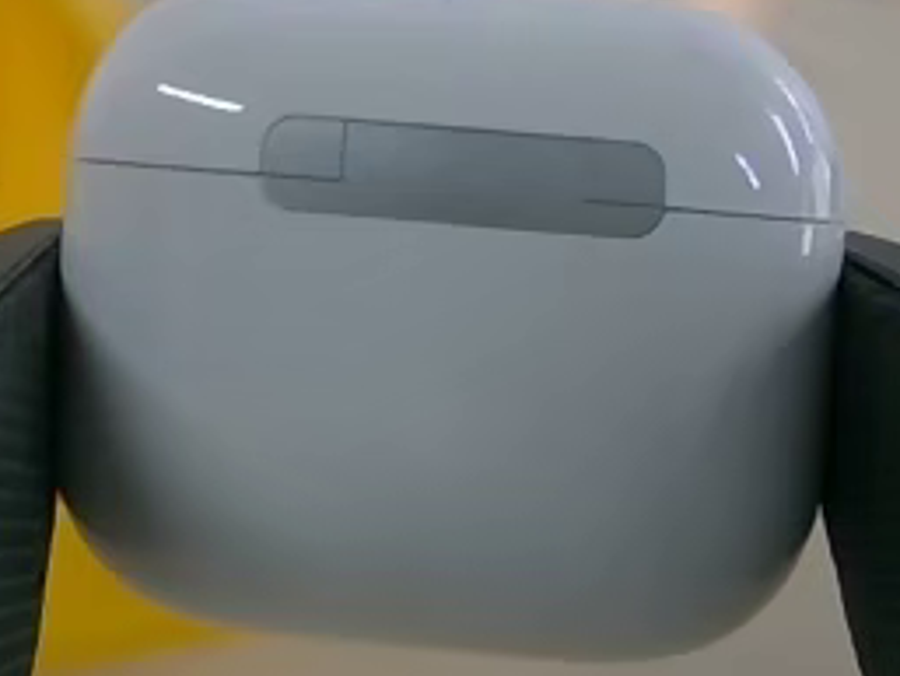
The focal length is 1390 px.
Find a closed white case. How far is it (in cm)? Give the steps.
Location: (446, 359)
Edge pixels: (64, 283), (828, 345)
Size in pixels = sqrt((828 - 64)^2 + (345 - 283)^2) = 767 px
Actual size ≈ 5.0 cm
Depth = focal length * actual size / size in pixels = 1390 * 5.0 / 767 = 9.1 cm
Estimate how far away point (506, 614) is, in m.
0.089
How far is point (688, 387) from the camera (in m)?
0.087
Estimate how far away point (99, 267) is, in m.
0.090
